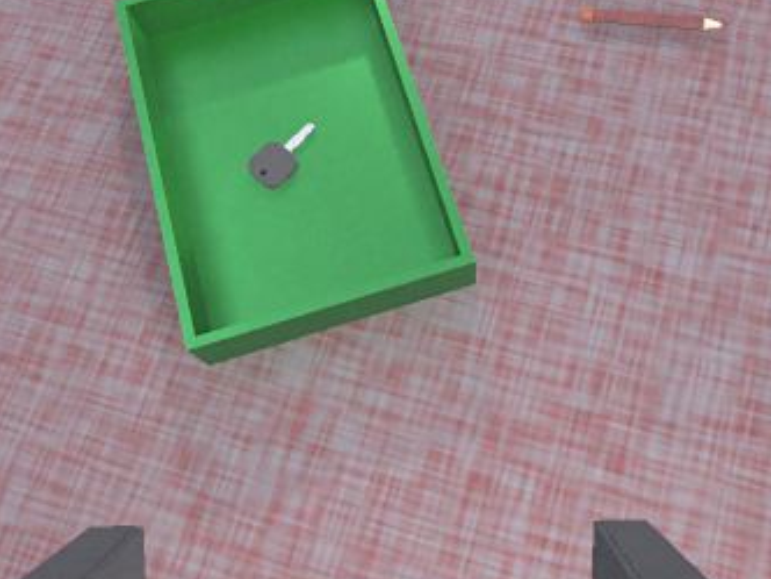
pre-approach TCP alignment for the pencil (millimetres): 149 right and 197 up
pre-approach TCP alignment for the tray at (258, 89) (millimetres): 88 left and 157 up
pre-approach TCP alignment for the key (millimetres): 73 left and 112 up
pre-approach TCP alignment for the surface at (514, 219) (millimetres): 66 right and 76 up
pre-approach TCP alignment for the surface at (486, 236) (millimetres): 50 right and 66 up
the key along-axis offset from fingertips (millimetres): 308
